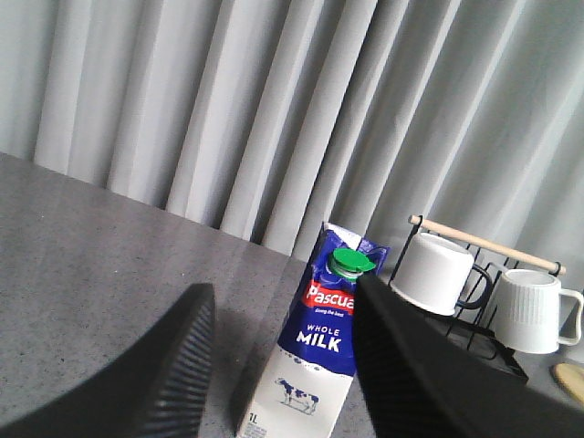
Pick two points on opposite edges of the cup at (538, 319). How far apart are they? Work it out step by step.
Real span: about 11.3 cm
Edges: (534, 352), (544, 272)
Span in the image = sqrt((544 - 534)^2 + (352 - 272)^2) = 81 px
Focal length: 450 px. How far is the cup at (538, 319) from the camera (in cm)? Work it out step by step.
Depth = focal length * real span / span in the image = 450 * 11.3 / 81 = 62.8 cm
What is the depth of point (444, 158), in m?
0.75
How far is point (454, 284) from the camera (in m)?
0.61
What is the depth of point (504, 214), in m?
0.75
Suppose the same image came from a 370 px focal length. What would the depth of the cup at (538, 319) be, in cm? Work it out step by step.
Depth = focal length * real span / span in the image = 370 * 11.3 / 81 = 51.6 cm
